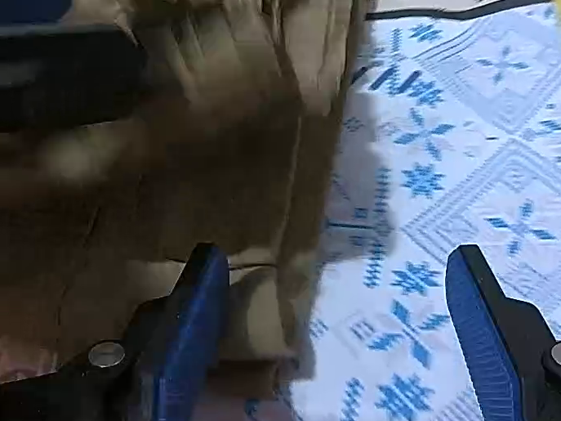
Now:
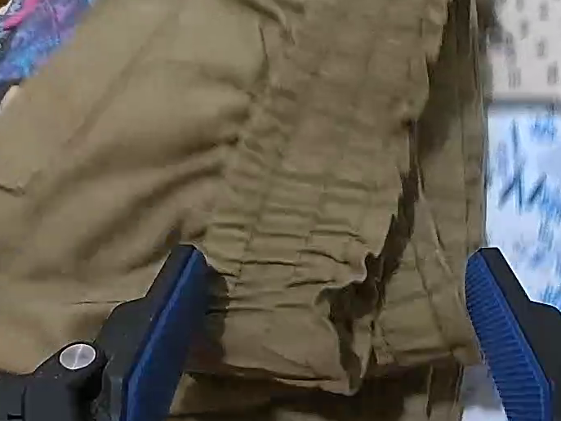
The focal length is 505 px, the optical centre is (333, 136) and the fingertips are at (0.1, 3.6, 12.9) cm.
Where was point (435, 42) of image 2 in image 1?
out of view
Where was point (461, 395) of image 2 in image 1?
[323, 250]
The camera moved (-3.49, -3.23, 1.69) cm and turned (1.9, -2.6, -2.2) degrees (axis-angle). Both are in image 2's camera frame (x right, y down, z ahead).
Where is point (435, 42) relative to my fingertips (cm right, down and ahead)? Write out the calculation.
In image 1: out of view, so can't triangulate
Depth by eye ≈ 16.2 cm
Right of the camera ≈ 3.4 cm
Down from the camera ≈ -3.1 cm
Offset = (right, down, depth) - fingertips = (3.4, -3.1, 16.2) - (0.1, 3.6, 12.9) = (3.3, -6.7, 3.3) cm
Between the fingers? no
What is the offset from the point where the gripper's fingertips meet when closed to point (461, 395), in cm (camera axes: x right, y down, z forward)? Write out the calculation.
In image 1: (323, 250)
Lens distortion: too large to triangulate
Depth by eye ≈ 12.6 cm
Right of the camera ≈ 3.6 cm
Down from the camera ≈ 7.3 cm
Offset = (right, down, depth) - fingertips = (3.6, 7.3, 12.6) - (0.1, 3.6, 12.9) = (3.5, 3.7, -0.3) cm
Between the fingers? no
